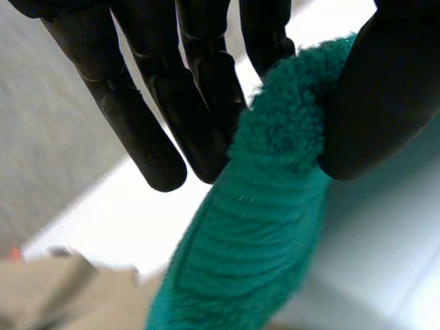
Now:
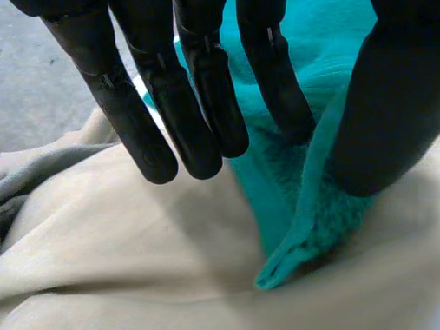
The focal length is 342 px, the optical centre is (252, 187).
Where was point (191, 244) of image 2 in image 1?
out of view
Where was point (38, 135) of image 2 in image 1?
[11, 222]
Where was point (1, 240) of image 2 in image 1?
out of view
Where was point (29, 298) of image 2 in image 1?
out of view
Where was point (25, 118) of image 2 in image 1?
[0, 207]
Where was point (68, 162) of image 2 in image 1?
out of view
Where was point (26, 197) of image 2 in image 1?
out of view
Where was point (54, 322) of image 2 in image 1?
out of view
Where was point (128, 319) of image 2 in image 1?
out of view
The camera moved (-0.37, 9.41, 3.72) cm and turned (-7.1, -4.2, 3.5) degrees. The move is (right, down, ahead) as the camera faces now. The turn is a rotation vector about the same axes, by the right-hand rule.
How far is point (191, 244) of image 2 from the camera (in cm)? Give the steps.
Same point in image 1: out of view, so can't triangulate
Estimated depth ≈ 14.3 cm
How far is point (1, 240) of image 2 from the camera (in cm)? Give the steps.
Same point in image 1: out of view, so can't triangulate
Estimated depth ≈ 18.8 cm
